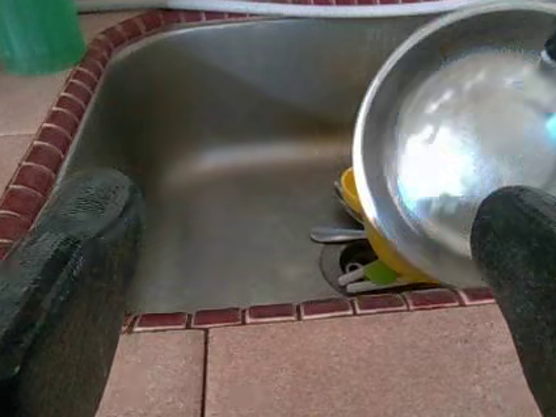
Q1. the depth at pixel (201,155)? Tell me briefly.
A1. Roughly 49.4 cm from the viewpoint.

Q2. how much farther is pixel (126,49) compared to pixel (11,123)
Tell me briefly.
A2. Roughly 10.1 cm farther from the camera.

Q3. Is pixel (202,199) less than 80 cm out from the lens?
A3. Yes.

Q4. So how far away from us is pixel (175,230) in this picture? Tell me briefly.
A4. Approximately 44.7 cm.

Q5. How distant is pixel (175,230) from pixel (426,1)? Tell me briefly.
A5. approx 28.8 cm

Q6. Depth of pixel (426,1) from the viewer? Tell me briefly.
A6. Depth: 43.7 cm.

